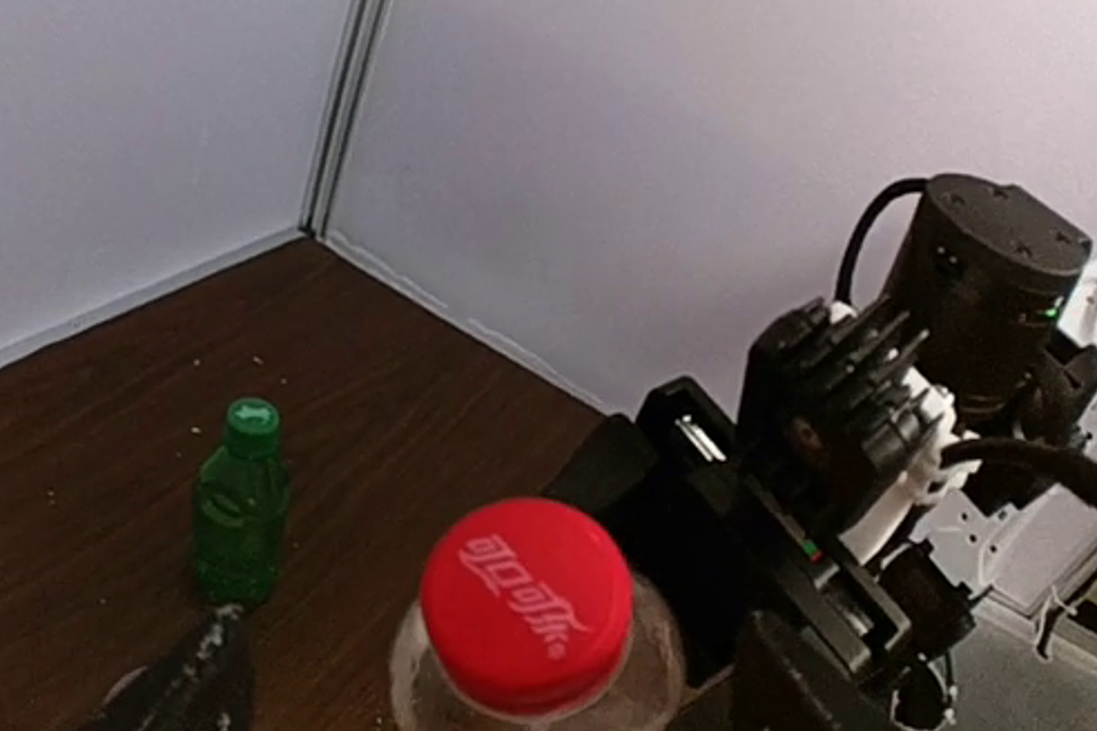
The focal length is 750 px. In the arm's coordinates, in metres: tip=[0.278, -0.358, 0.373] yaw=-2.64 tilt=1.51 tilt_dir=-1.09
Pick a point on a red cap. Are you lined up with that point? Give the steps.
Red cap: at (527, 602)
Where the gripper would land if lowered straight down: (493, 655)
Gap right in the image ≈ 0.002 m
Gap up in the image ≈ 0.004 m
Image right, in the arm's axes = (cos(yaw), sin(yaw)) = (cos(-2.64), sin(-2.64)) = (-0.877, -0.481)
Image up, in the arm's axes = (-sin(yaw), cos(yaw)) = (0.481, -0.877)
Move = gap right × image right + gap up × image up = 0.002 × (-0.877, -0.481) + 0.004 × (0.481, -0.877) = (0.000, -0.004) m
New position = tip + move = (0.278, -0.358) + (0.000, -0.004) = (0.278, -0.362) m
Length of the move = √(0.000² + (-0.004)²) = 0.004 m
Lined up (within 0.02 m)? 0.004 < 0.02, so yes
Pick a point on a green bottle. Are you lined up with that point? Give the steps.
Green bottle: at (239, 502)
Where the gripper would land if lowered straight down: (493, 655)
Gap right in the image ≈ -0.076 m
Gap up in the image ≈ 0.233 m
Image right, in the arm's axes = (cos(yaw), sin(yaw)) = (cos(-2.64), sin(-2.64)) = (-0.877, -0.481)
Image up, in the arm's axes = (-sin(yaw), cos(yaw)) = (0.481, -0.877)
Move = gap right × image right + gap up × image up = -0.076 × (-0.877, -0.481) + 0.233 × (0.481, -0.877) = (0.179, -0.168) m
New position = tip + move = (0.278, -0.358) + (0.179, -0.168) = (0.457, -0.526) m
Length of the move = √(0.179² + (-0.168)²) = 0.245 m
Lined up (within 0.02 m)? 0.245 ≥ 0.02, so no
